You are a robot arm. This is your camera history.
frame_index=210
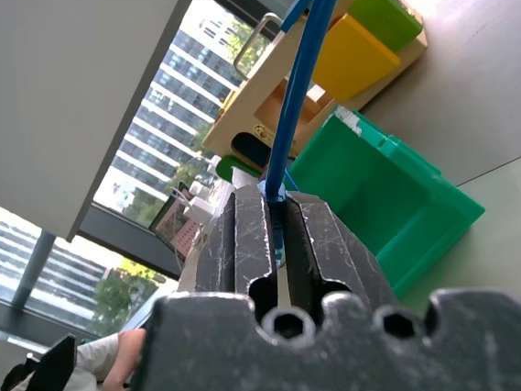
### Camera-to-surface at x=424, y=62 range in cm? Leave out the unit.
40

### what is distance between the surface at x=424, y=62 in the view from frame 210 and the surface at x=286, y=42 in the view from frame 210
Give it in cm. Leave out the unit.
15

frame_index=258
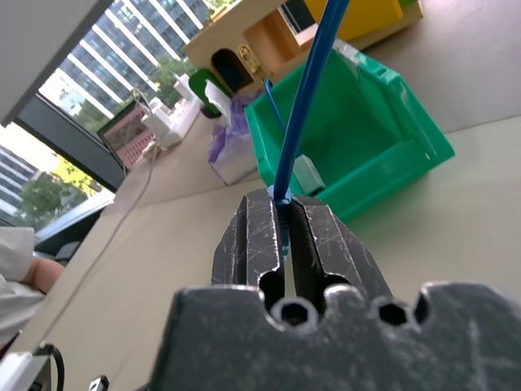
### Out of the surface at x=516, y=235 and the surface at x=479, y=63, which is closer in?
surface at x=516, y=235

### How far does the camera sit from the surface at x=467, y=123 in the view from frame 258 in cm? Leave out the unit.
25

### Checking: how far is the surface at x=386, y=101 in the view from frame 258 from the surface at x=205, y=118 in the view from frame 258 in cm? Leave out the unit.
51

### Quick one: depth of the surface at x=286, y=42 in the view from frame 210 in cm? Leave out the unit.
42

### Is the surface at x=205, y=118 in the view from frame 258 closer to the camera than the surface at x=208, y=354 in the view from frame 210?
nope

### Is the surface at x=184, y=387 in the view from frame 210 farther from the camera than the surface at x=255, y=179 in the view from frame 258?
nope

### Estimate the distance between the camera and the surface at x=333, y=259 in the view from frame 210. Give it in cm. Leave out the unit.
7

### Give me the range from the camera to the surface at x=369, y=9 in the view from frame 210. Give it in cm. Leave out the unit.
34

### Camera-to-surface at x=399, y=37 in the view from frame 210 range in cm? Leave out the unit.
35

